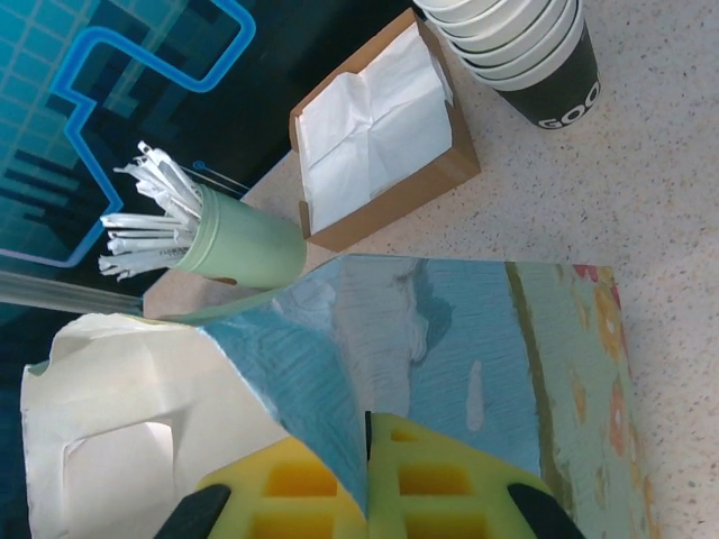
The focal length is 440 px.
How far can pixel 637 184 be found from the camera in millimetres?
347

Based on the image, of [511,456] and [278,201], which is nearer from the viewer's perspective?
[511,456]

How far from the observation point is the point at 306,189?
0.565 metres

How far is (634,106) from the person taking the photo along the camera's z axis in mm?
363

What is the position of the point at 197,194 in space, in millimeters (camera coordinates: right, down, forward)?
(-186, -90, 497)

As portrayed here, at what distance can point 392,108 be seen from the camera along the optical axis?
48.7 centimetres

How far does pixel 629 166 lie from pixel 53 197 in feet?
2.537

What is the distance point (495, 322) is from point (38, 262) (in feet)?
2.966

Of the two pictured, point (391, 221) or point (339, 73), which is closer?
point (391, 221)

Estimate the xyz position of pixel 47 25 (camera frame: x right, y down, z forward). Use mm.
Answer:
(-348, -276, 484)

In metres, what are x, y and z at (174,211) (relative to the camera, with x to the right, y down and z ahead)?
(-0.193, -0.065, 0.454)

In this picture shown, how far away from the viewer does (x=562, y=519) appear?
2.16 inches

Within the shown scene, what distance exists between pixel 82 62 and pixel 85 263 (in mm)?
427

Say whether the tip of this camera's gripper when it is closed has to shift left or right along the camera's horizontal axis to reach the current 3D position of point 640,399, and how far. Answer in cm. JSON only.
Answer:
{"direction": "right", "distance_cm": 19.9}

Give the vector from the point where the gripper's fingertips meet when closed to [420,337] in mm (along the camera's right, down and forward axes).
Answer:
(15, -17, 30)

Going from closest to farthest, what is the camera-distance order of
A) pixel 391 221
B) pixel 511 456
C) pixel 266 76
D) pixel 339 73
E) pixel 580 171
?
pixel 511 456 → pixel 580 171 → pixel 391 221 → pixel 339 73 → pixel 266 76

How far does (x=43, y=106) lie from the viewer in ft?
1.828

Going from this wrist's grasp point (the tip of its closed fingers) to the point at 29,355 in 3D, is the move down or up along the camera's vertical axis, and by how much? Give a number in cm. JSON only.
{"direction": "down", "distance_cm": 11.3}

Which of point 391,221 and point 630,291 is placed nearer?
point 630,291

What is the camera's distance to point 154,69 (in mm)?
549

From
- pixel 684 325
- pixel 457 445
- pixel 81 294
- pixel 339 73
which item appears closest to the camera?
pixel 457 445

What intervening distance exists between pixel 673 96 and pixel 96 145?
686 mm

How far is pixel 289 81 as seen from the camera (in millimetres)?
609

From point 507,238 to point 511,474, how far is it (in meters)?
0.369

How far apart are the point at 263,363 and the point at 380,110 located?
47.7 cm

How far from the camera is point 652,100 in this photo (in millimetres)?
354

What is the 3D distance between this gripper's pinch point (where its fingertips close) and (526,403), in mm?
88
